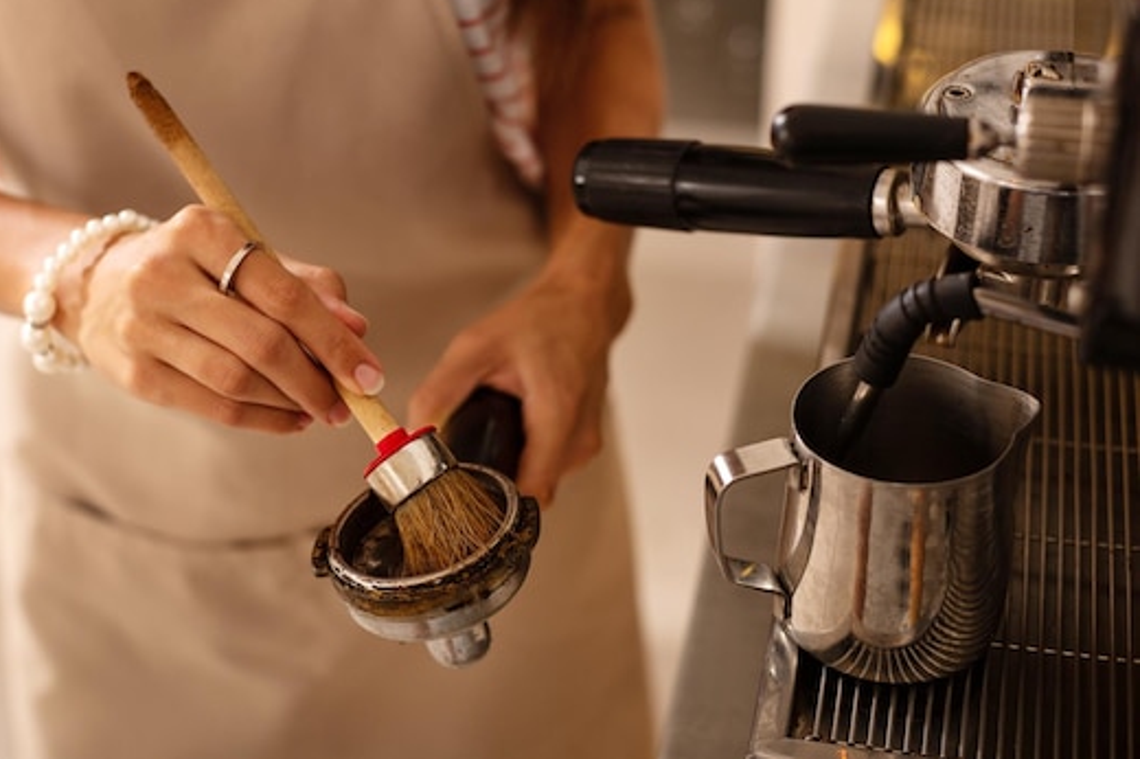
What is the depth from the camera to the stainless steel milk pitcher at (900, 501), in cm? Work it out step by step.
Opposite edges: (705, 514), (1015, 516)
Actual span parallel to the image plane ≈ 12.3 cm
Span in the image = √((1015 − 705)² + (516 − 514)²) = 310 px
Focal length ≈ 1640 px
Distance = focal length × actual span ÷ span in the image = 1640 × 12.3 ÷ 310 = 65.1 cm
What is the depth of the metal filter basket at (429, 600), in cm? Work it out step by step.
Opposite edges: (346, 507), (516, 596)
Actual span parallel to the image plane ≈ 7.6 cm
Span in the image = √((516 − 346)² + (596 − 507)²) = 192 px
Distance = focal length × actual span ÷ span in the image = 1640 × 7.6 ÷ 192 = 64.9 cm
